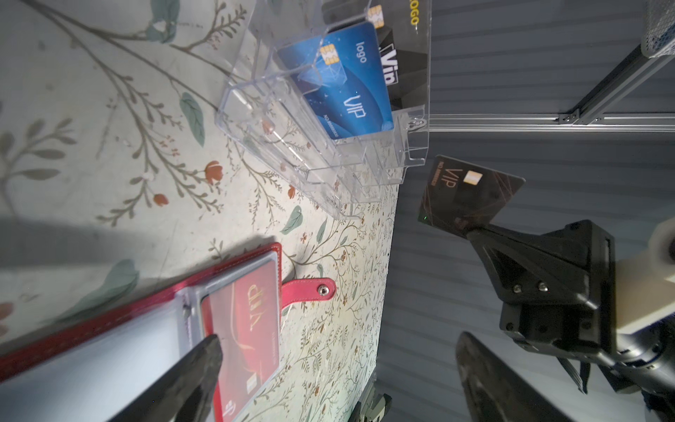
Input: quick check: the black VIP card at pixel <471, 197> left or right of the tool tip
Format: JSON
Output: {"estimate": "right"}
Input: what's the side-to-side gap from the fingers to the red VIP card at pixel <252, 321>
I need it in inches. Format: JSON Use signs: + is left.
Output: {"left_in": 2.1}
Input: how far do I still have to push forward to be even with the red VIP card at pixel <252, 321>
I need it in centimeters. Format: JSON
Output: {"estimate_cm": 4.3}
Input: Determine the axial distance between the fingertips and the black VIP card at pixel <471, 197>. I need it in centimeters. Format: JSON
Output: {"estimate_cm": 10.0}
